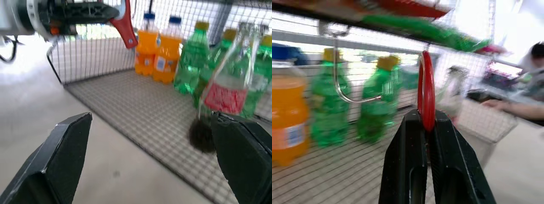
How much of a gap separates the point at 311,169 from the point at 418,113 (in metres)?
0.233

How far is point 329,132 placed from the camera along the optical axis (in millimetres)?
280

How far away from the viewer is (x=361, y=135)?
0.322 meters

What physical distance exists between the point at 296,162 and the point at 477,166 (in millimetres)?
273

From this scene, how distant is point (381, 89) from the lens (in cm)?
28.6

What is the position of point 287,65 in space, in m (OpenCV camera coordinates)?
(-0.147, -0.047, 0.202)

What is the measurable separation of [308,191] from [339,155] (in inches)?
2.89

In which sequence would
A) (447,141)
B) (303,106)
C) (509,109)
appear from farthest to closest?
(509,109)
(303,106)
(447,141)

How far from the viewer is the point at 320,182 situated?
22.6 centimetres

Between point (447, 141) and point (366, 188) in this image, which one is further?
point (366, 188)

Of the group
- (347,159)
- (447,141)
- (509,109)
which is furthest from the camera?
(509,109)

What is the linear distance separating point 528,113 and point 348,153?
934 millimetres

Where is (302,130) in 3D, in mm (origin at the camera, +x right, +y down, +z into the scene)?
(-143, 36, 225)

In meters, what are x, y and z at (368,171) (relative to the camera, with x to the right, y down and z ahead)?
(-0.061, 0.107, 0.264)

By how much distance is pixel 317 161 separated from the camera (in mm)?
257

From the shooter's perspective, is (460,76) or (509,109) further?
(509,109)

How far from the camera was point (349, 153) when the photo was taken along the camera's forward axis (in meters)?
0.291

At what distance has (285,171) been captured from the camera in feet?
0.746

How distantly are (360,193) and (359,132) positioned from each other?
0.118m

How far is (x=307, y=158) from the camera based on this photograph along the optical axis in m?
0.256

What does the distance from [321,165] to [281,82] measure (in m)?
0.133

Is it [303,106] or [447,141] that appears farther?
[303,106]

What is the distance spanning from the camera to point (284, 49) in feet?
0.629
